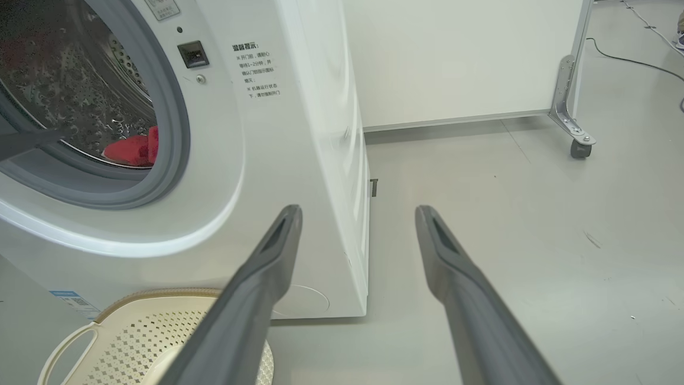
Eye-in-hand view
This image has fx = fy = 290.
### I'd like the distance from the camera to the point at <207, 237>.
36.6 cm

### From the camera, how far is the point at <605, 132>?
79.6 cm

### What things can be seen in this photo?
A front-loading washing machine, a basket with holes, a panel on wheels, some cable on the floor and two gripper fingers are in view.

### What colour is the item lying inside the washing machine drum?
The item in the drum is red.

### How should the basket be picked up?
Grip it by its handle or rim.

### Which has the larger distance to the camera, the wheeled white partition at <454, 46> or the point at <146, 165>?
The wheeled white partition at <454, 46>

### Is the camera closer to the point at <590, 109> than to the washing machine at <300, 123>? Reply YES or NO.
NO

